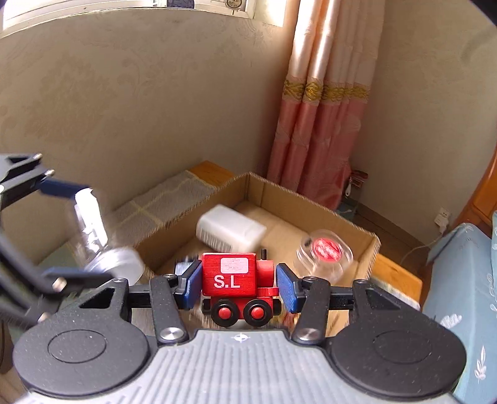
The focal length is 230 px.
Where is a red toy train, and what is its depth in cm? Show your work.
Position in the image: (239, 289)
Opposite edges: (238, 253), (242, 319)
Size in pixels = √((242 - 238)² + (319 - 253)²) = 66 px
Physical size ≈ 3.8 cm
Depth = focal length · physical size / size in pixels = 230 · 3.8 / 66 = 13.2 cm
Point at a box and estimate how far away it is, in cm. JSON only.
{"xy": [289, 215], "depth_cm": 39.7}
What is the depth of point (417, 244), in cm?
111.3
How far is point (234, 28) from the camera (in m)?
0.393
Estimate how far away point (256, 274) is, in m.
0.132
